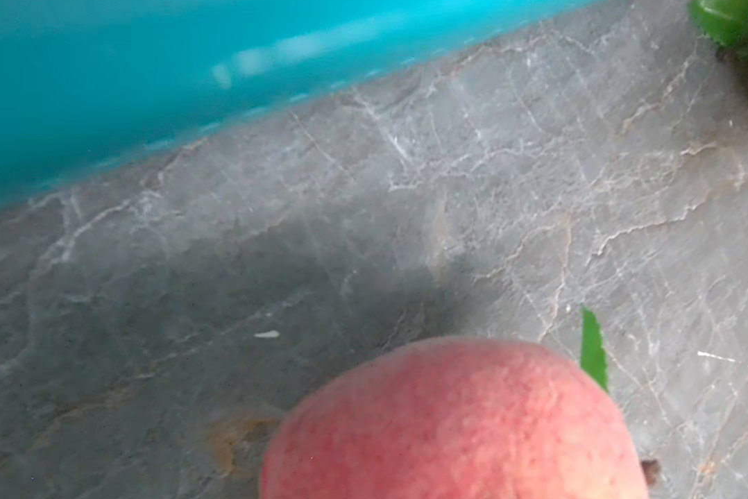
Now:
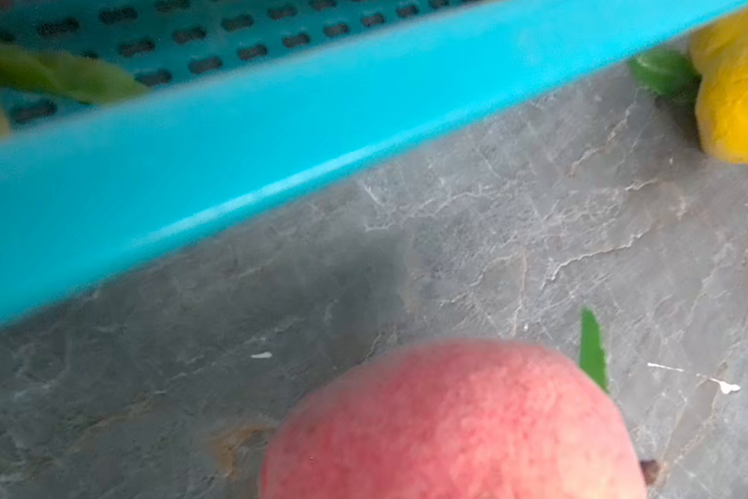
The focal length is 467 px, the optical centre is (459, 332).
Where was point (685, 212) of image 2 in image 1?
[743, 182]
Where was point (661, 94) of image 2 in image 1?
[723, 44]
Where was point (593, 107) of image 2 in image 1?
[649, 55]
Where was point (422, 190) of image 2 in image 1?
[456, 144]
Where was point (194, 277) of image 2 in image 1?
[187, 238]
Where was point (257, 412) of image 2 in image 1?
[261, 401]
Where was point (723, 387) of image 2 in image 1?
out of view
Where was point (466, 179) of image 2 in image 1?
[506, 133]
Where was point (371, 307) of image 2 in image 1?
[395, 281]
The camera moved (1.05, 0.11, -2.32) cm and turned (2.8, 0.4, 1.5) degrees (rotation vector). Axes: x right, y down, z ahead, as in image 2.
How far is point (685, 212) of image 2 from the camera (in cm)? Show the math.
Same point in image 1: (743, 182)
Lens distortion: small, but non-square pixels can throw off triangulation
Estimated depth ≈ 23.7 cm
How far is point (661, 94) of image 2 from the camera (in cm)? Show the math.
Same point in image 1: (723, 44)
Lens distortion: small, but non-square pixels can throw off triangulation
Estimated depth ≈ 23.5 cm
